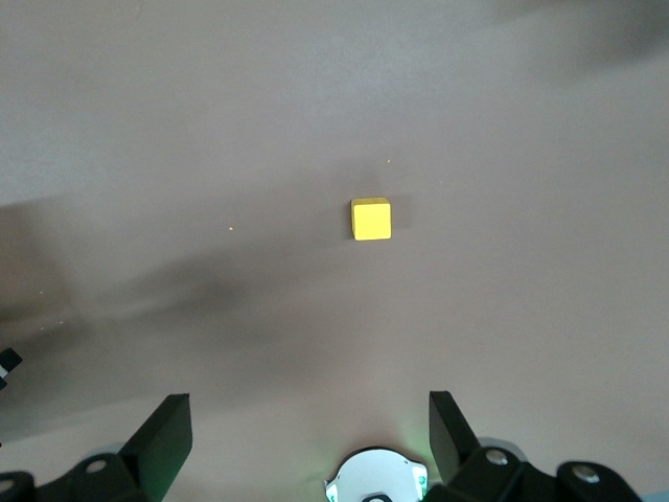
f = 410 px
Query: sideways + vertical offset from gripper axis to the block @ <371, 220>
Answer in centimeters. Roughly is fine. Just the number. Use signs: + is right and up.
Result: [6, 6]
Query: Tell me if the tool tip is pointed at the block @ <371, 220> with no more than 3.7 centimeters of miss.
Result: no
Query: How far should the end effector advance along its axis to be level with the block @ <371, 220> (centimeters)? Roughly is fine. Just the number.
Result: 39
